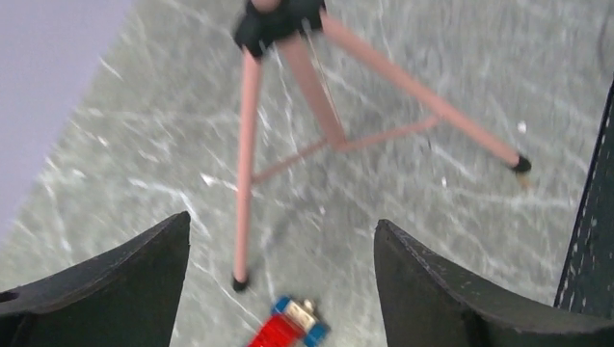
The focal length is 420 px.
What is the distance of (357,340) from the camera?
44.0cm

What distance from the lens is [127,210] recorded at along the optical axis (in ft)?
1.86

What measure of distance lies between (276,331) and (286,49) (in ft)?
0.86

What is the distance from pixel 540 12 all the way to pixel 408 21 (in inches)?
6.13

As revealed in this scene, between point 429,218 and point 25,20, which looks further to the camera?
point 25,20

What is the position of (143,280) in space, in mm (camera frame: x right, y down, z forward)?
(-41, 27, 103)

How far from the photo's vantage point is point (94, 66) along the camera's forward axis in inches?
26.49

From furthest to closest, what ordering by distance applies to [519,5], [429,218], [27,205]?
[27,205]
[519,5]
[429,218]

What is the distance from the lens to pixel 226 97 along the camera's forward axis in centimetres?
58.4

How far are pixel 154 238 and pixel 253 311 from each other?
391mm

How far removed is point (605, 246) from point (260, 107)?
42.1 cm

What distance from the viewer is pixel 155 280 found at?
0.366ft

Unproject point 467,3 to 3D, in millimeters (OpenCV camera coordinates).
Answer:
(205, -218, 536)

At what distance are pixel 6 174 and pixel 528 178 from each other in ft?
2.29

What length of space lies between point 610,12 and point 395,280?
21.19 inches

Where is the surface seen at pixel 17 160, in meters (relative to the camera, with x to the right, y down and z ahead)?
(-0.432, -0.019, 0.607)

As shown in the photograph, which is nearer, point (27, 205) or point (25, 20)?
point (25, 20)

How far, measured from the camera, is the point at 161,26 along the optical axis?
663 mm

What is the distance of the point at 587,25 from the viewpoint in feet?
1.60

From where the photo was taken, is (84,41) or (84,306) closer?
(84,306)

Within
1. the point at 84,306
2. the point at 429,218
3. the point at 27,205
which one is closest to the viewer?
the point at 84,306

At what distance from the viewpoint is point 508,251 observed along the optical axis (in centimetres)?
43.2

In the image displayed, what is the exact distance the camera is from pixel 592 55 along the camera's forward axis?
47.4 centimetres
